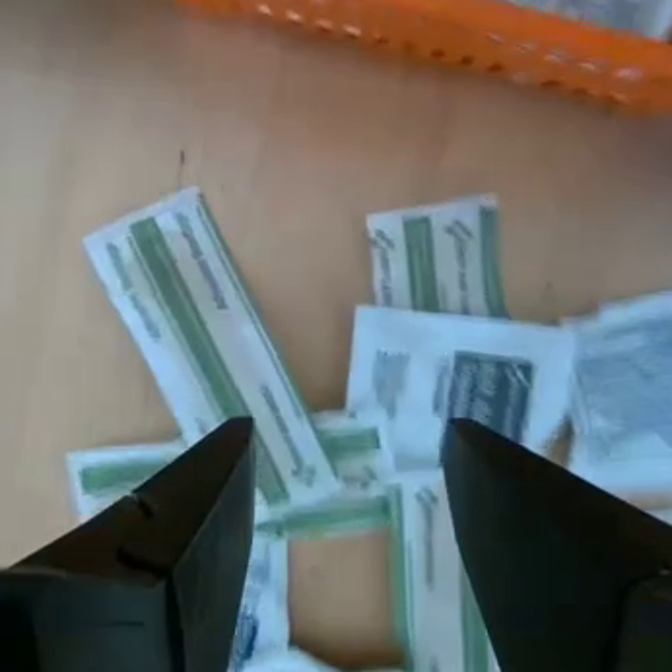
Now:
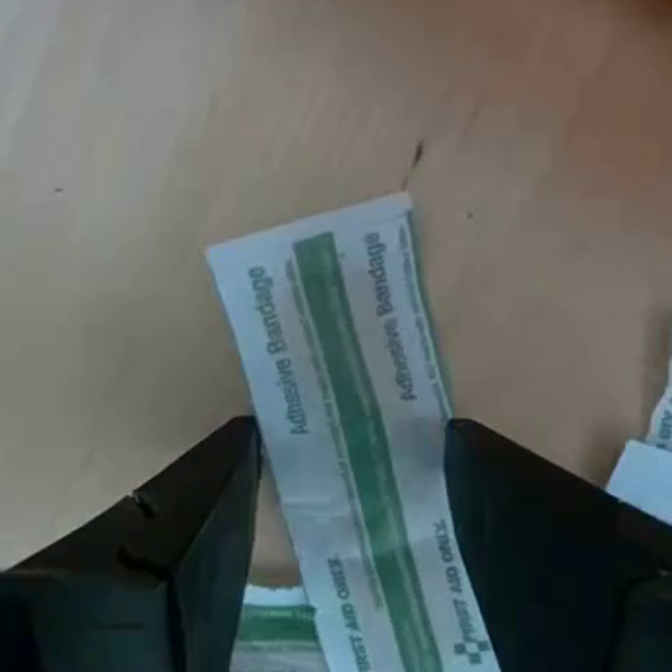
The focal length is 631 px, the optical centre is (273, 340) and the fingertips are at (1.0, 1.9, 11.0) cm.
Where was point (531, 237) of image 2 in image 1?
[268, 192]
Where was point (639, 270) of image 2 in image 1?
[336, 194]
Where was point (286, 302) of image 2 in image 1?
[134, 261]
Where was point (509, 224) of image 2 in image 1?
[253, 187]
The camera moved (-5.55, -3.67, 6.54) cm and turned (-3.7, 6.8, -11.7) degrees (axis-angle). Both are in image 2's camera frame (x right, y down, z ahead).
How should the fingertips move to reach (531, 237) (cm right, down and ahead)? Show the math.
Same point in image 1: (268, 192)
Lens distortion: small
With the camera's turn undone = (268, 192) rotated by (3.7, -6.8, 11.7) degrees = (228, 142)
Parallax in x = 228 − 531 = -303 px
Pixels from centre = 228 − 273 = -45 px
Depth = (focal length × move right − pixels from centre × move ahead) ÷ parallax = (631 × (-5.55) − (-45) × 6.54) ÷ (-303) = (-3502.05 − (-294.3)) ÷ (-303) = -3207.75 ÷ (-303) = 10.6 cm
Right of the camera = (x − centre x) × depth ÷ focal length = (531 − 273) × 10.6 ÷ 631 = 4.3 cm
Down from the camera = (y − centre y) × depth ÷ focal length = (237 − 340) × 10.6 ÷ 631 = -1.7 cm
From the fingertips = (right, down, depth) − fingertips = (4.3, -1.7, 10.6) − (1.0, 1.9, 11.0) = (3.3, -3.6, -0.4) cm
Between the fingers? no
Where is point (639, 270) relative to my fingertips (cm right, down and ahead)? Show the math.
Same point in image 1: (336, 194)
Lens distortion: small
With the camera's turn undone = (336, 194) rotated by (3.7, -6.8, 11.7) degrees = (295, 160)
Parallax in x = 295 − 639 = -344 px
Pixels from centre = 295 − 273 = 22 px
Depth = (focal length × move right − pixels from centre × move ahead) ÷ parallax = (631 × (-5.55) − 22 × 6.54) ÷ (-344) = (-3502.05 − 143.88) ÷ (-344) = -3645.93 ÷ (-344) = 10.6 cm
Right of the camera = (x − centre x) × depth ÷ focal length = (639 − 273) × 10.6 ÷ 631 = 6.1 cm
Down from the camera = (y − centre y) × depth ÷ focal length = (270 − 340) × 10.6 ÷ 631 = -1.2 cm
From the fingertips = (right, down, depth) − fingertips = (6.1, -1.2, 10.6) − (1.0, 1.9, 11.0) = (5.1, -3.1, -0.4) cm
Between the fingers? no
